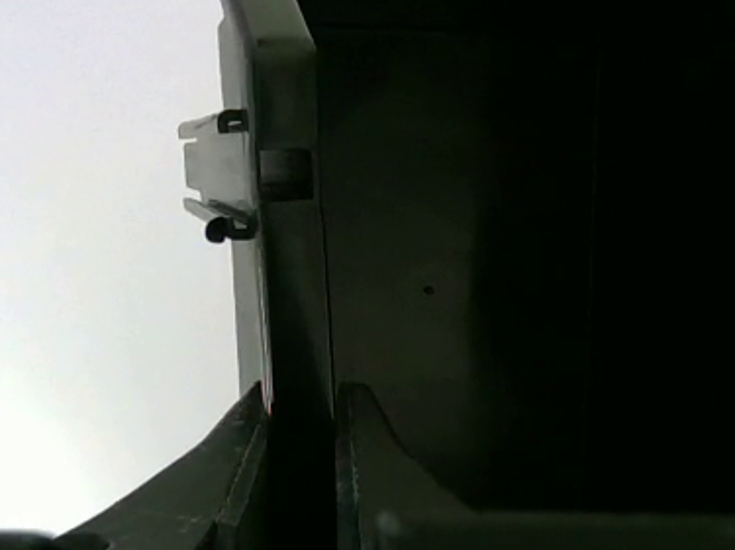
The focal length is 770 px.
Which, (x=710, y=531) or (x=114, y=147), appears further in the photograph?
(x=114, y=147)

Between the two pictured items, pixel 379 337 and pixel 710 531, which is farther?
pixel 379 337

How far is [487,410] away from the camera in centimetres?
22.4

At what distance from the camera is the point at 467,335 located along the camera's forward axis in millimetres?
218

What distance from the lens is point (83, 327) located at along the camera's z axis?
503 millimetres

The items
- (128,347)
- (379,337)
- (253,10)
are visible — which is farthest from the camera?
(128,347)

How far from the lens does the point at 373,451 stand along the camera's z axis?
0.328 ft

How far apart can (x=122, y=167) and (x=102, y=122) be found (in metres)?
0.031

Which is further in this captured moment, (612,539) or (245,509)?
(245,509)

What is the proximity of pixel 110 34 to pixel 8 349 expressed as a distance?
21.6cm

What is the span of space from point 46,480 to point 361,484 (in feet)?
1.645

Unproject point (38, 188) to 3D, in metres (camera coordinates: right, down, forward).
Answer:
(-0.211, -0.055, 0.483)

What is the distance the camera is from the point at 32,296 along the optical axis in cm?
49.3

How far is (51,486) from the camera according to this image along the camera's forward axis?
522 millimetres

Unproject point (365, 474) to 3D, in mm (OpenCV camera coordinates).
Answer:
(0, 24, 91)

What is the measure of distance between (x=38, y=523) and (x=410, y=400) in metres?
0.416

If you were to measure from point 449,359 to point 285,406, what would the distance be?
0.106 metres

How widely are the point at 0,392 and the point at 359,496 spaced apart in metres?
0.489

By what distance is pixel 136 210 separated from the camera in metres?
0.498

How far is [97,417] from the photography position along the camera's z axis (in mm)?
518

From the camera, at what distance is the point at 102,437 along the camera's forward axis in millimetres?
522

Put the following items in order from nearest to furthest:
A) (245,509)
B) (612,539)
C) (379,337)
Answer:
(612,539)
(245,509)
(379,337)

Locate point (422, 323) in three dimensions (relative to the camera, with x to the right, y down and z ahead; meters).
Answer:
(0.015, 0.014, 0.214)
